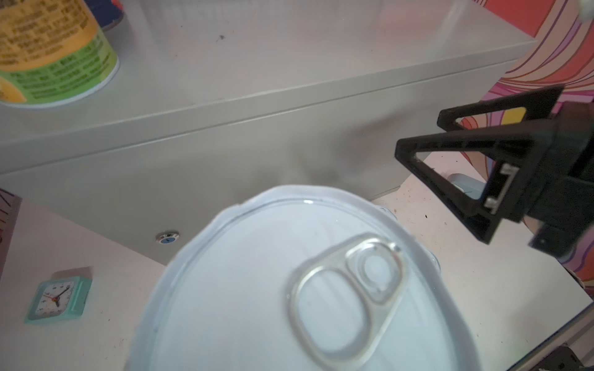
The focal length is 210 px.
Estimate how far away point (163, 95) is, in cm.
14.6
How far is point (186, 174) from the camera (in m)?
0.194
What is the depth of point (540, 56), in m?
0.483
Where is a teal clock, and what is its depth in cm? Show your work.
Location: (60, 295)
Edge pixels: (54, 279), (61, 320)
Size in pixels = sqrt((61 - 54)^2 + (320 - 279)^2) = 42 px
Physical size: about 6.8 cm
Depth = focal length * physical size / size in pixels = 210 * 6.8 / 42 = 34.0 cm
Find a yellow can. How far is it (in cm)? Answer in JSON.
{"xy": [58, 58], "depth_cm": 12.0}
